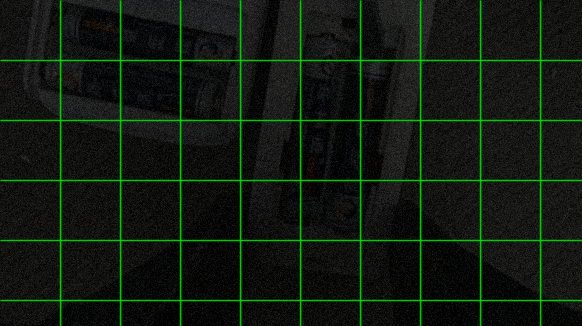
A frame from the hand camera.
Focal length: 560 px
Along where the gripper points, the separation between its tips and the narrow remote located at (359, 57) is 0.02 meters.
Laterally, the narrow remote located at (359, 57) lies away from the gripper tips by 0.01 meters to the right.
